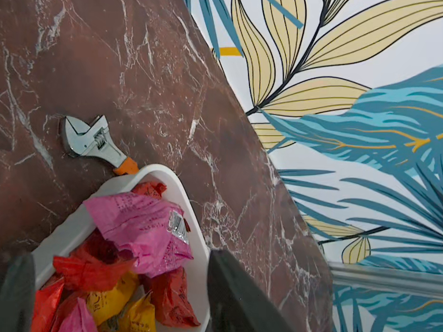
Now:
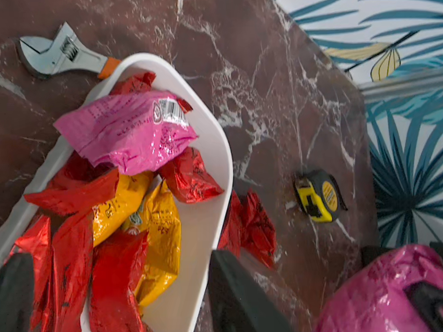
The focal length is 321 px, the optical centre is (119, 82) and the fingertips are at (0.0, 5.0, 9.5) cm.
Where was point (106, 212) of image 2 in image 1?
[94, 305]
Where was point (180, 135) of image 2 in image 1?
[180, 251]
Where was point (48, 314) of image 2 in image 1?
out of view
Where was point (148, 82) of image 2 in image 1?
[159, 192]
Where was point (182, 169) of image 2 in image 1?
[172, 285]
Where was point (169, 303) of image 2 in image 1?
out of view
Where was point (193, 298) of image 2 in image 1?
out of view
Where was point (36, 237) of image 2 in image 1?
[49, 297]
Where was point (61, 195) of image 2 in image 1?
[81, 268]
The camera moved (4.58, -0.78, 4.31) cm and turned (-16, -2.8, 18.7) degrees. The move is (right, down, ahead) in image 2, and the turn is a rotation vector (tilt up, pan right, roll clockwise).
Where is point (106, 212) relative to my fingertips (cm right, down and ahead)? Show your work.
Same point in image 1: (94, 305)
Lens distortion: small, but non-square pixels can throw off triangulation
Estimated depth: about 25.3 cm
Right of the camera: about -1.1 cm
Down from the camera: about 9.6 cm
Offset = (right, down, depth) - fingertips = (-1.1, 9.6, 25.3) - (0.0, 5.0, 9.5) = (-1.1, 4.6, 15.8) cm
Is that point where the fingertips would close? no
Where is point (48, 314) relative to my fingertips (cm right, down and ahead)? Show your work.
Same point in image 1: out of view, so can't triangulate
Estimated depth: about 20.8 cm
Right of the camera: about -4.6 cm
Down from the camera: about 14.1 cm
Offset = (right, down, depth) - fingertips = (-4.6, 14.1, 20.8) - (0.0, 5.0, 9.5) = (-4.6, 9.1, 11.3) cm
Is that point where the fingertips would close? no
